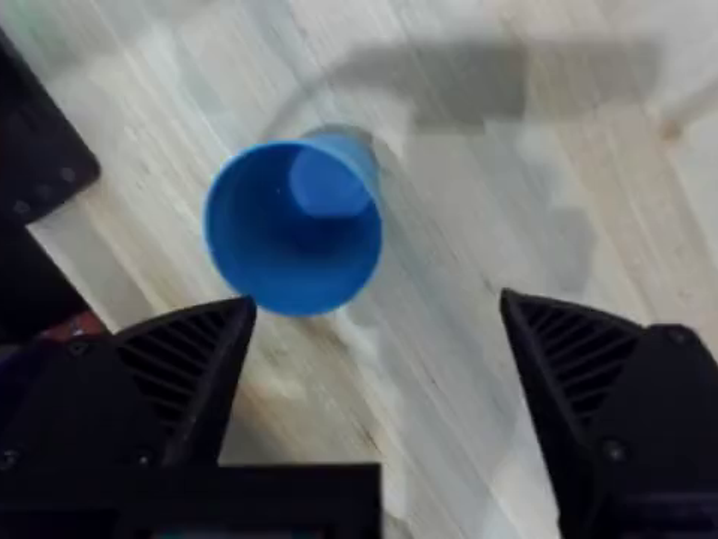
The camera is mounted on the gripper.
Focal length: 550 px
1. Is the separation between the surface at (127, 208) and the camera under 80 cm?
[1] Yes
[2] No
[1] Yes
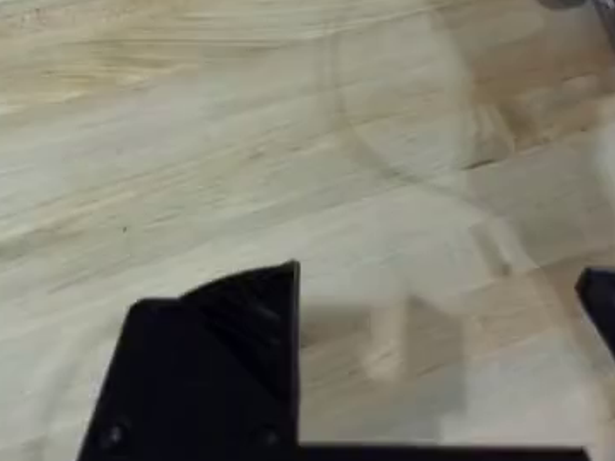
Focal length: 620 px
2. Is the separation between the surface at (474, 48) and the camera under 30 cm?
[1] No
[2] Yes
[1] No
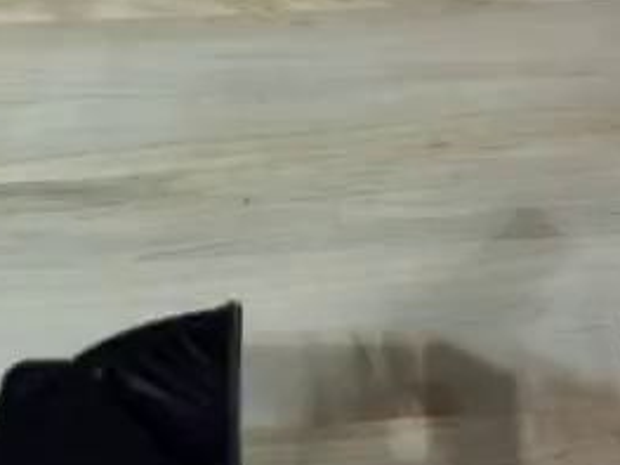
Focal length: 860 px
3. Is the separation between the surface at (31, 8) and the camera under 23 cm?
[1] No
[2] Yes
[1] No
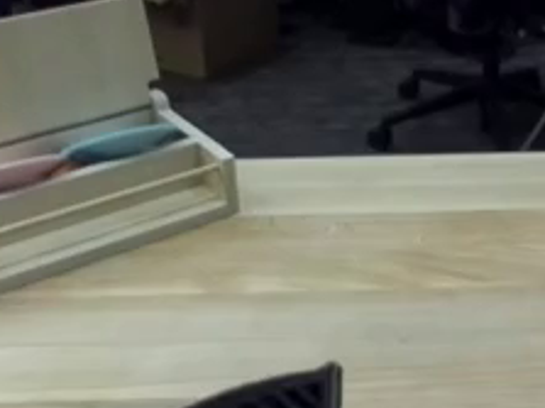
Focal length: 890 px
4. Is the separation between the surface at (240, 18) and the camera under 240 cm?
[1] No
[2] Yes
[1] No
